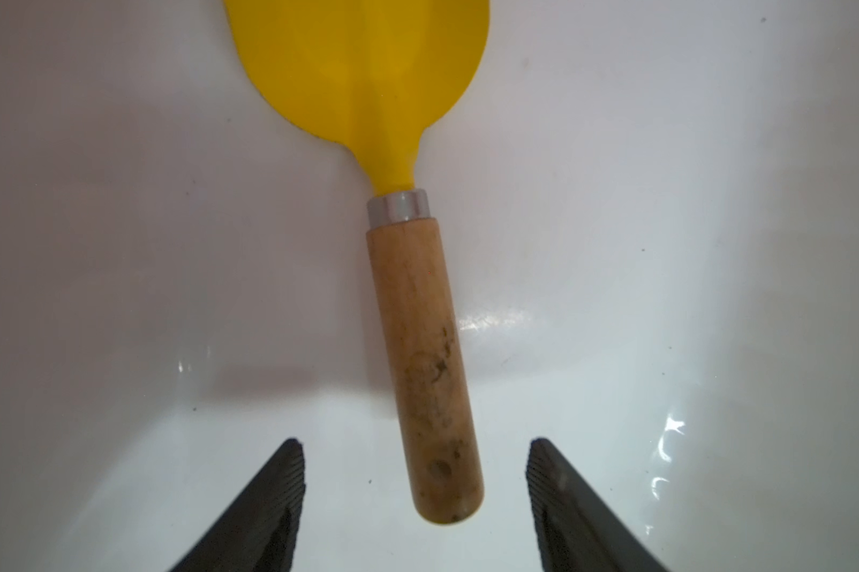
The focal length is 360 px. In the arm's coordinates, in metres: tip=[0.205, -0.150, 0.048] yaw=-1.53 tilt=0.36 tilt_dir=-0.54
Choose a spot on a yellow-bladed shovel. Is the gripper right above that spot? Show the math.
Yellow-bladed shovel: at (421, 365)
Going straight down, the gripper lands at: (411, 448)
Gap right in the image ≈ 0.003 m
Gap up in the image ≈ 0.022 m
Image right, in the arm's axes = (cos(yaw), sin(yaw)) = (cos(-1.53), sin(-1.53)) = (0.041, -0.999)
Image up, in the arm's axes = (-sin(yaw), cos(yaw)) = (0.999, 0.041)
Move = gap right × image right + gap up × image up = 0.003 × (0.041, -0.999) + 0.022 × (0.999, 0.041) = (0.022, -0.002) m
Goal = tip + move = (0.205, -0.150) + (0.022, -0.002) = (0.227, -0.152) m
Distance to move = √(0.022² + (-0.002)²) = 0.022 m
Lined up (within 0.02 m)? 0.022 ≥ 0.02, so no
